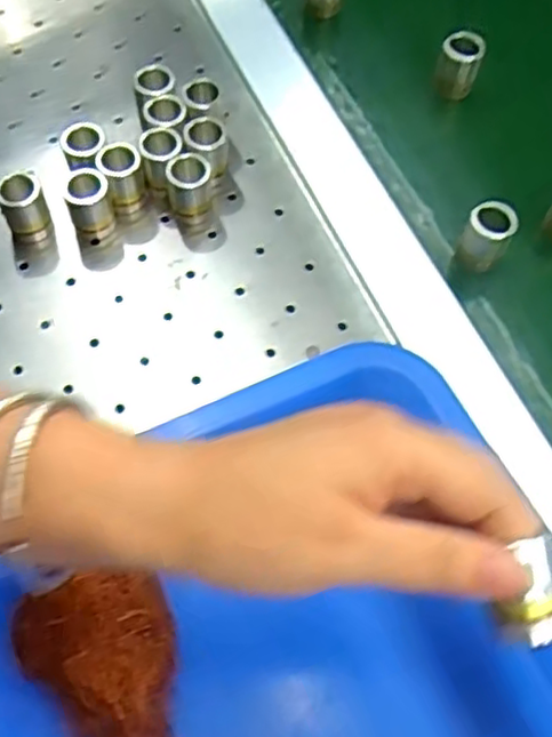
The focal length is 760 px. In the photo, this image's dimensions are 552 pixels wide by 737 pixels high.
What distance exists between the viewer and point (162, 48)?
0.47 m

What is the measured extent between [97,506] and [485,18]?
1.580ft

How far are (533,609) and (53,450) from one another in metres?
0.15

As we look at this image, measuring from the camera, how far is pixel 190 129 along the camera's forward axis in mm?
400

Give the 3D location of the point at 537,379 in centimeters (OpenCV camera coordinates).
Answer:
(12.9, 0.6, 38.0)

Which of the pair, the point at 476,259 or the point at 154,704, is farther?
the point at 476,259

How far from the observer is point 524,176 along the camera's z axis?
1.575ft

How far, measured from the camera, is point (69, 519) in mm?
216

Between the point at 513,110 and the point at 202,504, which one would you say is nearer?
the point at 202,504

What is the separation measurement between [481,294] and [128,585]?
0.781 ft

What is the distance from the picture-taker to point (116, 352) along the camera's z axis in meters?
0.37

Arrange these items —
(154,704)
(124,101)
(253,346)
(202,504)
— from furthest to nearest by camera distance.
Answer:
(124,101), (253,346), (154,704), (202,504)

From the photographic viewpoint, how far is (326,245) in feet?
1.31

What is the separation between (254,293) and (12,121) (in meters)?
0.18

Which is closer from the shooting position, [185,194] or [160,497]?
[160,497]

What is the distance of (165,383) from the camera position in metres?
0.37

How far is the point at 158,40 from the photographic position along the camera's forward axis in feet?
1.54

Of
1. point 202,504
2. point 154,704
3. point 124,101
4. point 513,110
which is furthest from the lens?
point 513,110

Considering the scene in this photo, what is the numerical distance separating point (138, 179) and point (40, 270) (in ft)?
0.24

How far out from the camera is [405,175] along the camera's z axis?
0.45 m

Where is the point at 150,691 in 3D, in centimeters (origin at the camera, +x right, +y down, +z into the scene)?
(-4.7, 12.2, 27.9)

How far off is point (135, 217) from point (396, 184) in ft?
0.48

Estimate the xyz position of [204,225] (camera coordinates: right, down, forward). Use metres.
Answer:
(-0.039, -0.077, 0.410)
